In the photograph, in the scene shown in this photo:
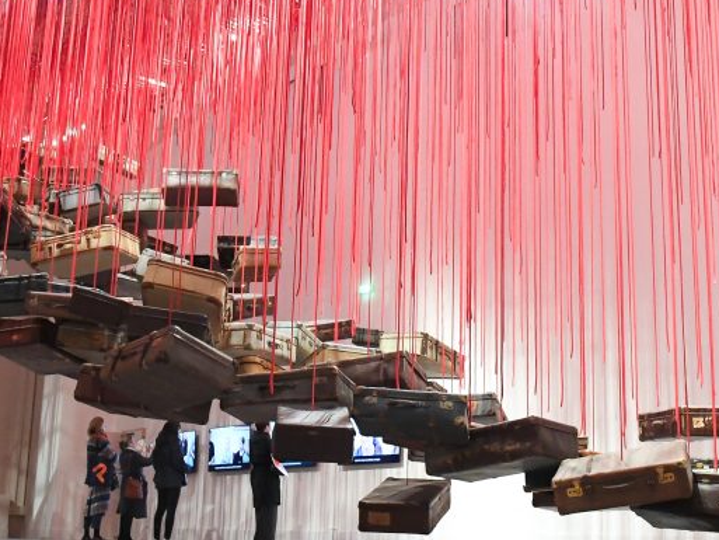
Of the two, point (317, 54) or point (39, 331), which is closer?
point (317, 54)

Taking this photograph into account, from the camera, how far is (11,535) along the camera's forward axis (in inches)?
549

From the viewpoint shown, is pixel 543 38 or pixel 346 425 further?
pixel 543 38

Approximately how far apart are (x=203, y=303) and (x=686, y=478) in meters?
2.68

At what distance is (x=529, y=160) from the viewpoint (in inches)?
348

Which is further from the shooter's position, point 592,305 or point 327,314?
point 327,314

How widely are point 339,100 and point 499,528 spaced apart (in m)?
4.06

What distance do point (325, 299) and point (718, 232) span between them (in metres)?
4.13

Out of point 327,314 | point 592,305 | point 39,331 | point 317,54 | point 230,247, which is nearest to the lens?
point 317,54

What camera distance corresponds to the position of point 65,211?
730 centimetres

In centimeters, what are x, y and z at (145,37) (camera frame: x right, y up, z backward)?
(-185, 201, -911)

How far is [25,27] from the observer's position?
665 cm

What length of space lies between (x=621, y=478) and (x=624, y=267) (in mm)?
4615

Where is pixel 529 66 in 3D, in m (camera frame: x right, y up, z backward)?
(1.38, 1.66, -8.75)

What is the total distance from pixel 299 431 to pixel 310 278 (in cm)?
504

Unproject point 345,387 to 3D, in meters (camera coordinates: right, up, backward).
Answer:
(-0.07, -0.55, -5.12)

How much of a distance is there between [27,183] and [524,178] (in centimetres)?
401

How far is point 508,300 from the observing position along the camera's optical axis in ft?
29.9

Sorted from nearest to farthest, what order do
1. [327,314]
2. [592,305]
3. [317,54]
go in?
[317,54], [592,305], [327,314]

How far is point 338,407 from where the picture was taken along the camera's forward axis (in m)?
5.23

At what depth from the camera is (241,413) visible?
5.45 metres

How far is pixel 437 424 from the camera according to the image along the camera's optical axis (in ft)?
15.9

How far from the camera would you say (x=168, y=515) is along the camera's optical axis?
9925 millimetres
